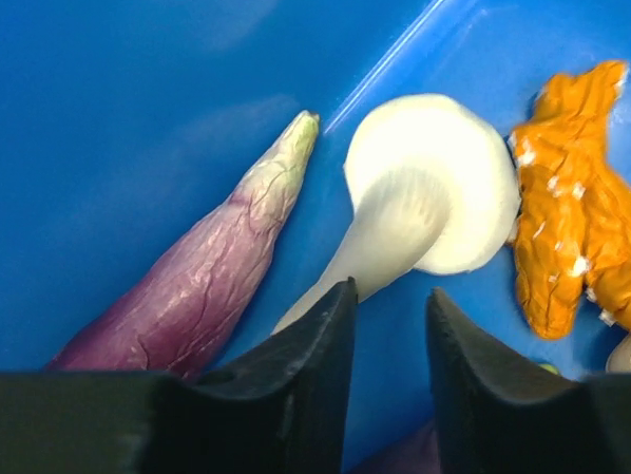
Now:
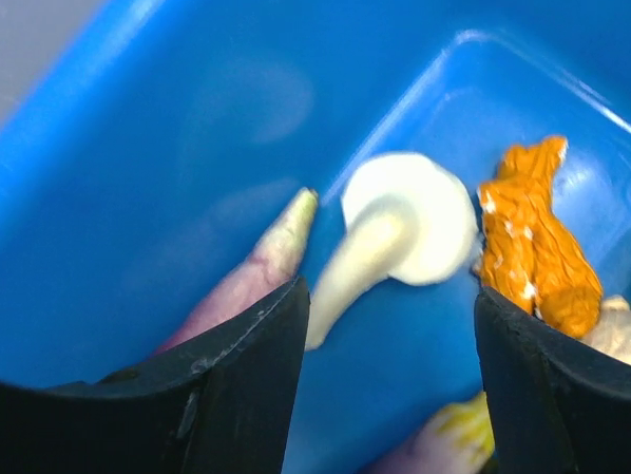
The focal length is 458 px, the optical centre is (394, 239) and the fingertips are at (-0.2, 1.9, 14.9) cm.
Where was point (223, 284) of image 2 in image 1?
[196, 230]
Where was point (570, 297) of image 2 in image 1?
out of view
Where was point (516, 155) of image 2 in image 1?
[561, 87]
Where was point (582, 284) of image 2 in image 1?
out of view
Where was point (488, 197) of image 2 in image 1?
[525, 146]
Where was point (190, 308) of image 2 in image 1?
[153, 259]
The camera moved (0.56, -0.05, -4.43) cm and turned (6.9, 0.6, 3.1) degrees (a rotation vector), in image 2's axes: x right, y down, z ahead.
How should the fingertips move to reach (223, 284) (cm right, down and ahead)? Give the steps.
Same point in image 1: (196, 230)
Lens distortion: small
Without the rotation = (196, 230) rotated by (-6.9, -0.6, -3.1) degrees = (190, 296)
Parallax in x = 190 - 223 = -33 px
Pixels from centre = 190 - 394 = -204 px
Depth = (focal length * move right - pixels from centre * move ahead) / parallax = (458 * 0.56 - (-204) * (-4.43)) / (-33) = (256.48 - 903.72) / (-33) = -647.24 / (-33) = 19.6 cm
Right of the camera = (x - centre x) * depth / focal length = (223 - 394) * 19.6 / 458 = -7.3 cm
Down from the camera = (y - centre y) * depth / focal length = (284 - 239) * 19.6 / 458 = 1.9 cm
Offset = (right, down, depth) - fingertips = (-7.3, 1.9, 19.6) - (-0.2, 1.9, 14.9) = (-7.1, 0.0, 4.7) cm
Between the fingers? no
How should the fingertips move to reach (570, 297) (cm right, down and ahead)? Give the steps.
Same point in image 1: out of view, so can't triangulate
Depth by eye: about 18.6 cm
Right of the camera = (x - centre x) * depth / focal length = (570 - 394) * 18.6 / 458 = 7.1 cm
Down from the camera = (y - centre y) * depth / focal length = (297 - 239) * 18.6 / 458 = 2.4 cm
Offset = (right, down, depth) - fingertips = (7.1, 2.4, 18.6) - (-0.2, 1.9, 14.9) = (7.3, 0.5, 3.7) cm
Between the fingers? no
